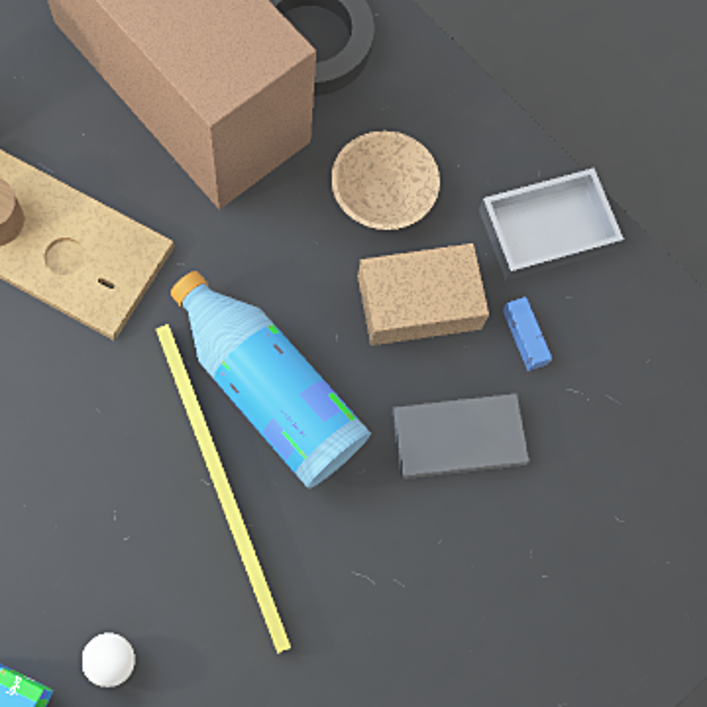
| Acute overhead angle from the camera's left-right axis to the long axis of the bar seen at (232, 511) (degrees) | 68 |
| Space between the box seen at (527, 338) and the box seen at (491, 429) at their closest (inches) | 1.1 |
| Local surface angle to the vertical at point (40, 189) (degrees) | 90 |
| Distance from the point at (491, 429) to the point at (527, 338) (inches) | 3.3 |
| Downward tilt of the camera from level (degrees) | 72 |
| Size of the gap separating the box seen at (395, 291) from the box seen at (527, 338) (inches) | 0.9 |
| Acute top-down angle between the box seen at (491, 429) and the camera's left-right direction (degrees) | 8 |
